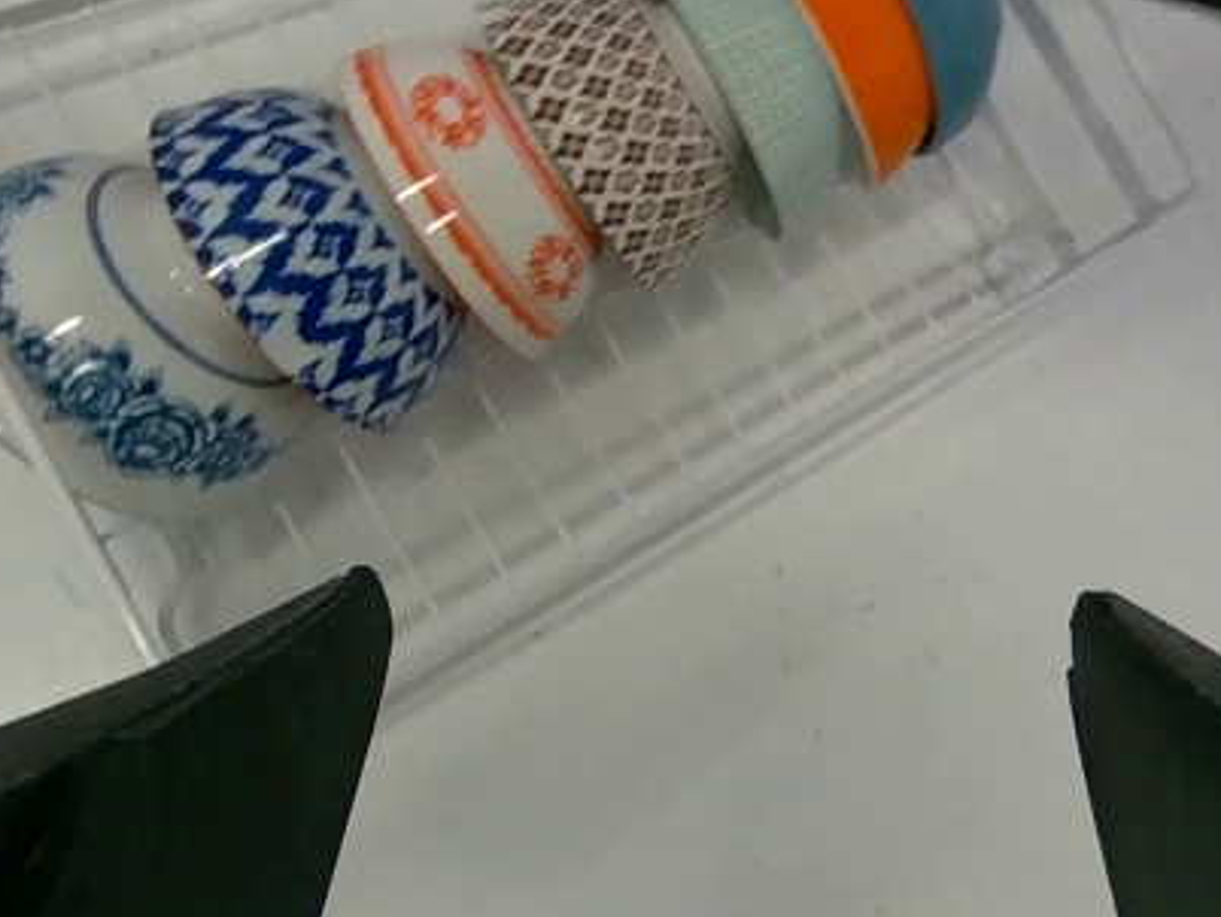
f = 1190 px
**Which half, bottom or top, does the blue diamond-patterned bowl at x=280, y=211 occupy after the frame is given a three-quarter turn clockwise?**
Bottom.

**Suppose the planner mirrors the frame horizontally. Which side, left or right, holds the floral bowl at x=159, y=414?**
Right.

